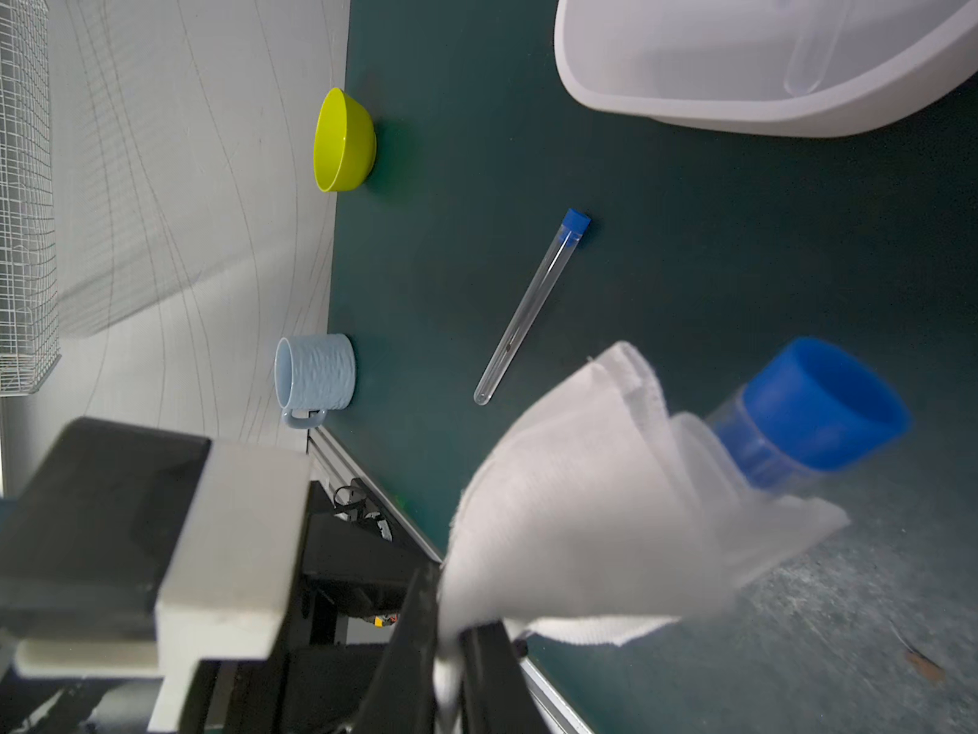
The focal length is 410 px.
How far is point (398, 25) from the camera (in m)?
0.481
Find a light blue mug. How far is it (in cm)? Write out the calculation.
Location: (313, 374)
Endpoints: (274, 384), (356, 378)
Size in the image = sqrt((356 - 274)^2 + (384 - 378)^2) = 82 px
Physical size: about 11.3 cm
Distance from the camera = focal length * physical size / size in the image = 410 * 11.3 / 82 = 56.5 cm
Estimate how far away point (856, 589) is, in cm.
16.7
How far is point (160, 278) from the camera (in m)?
0.549
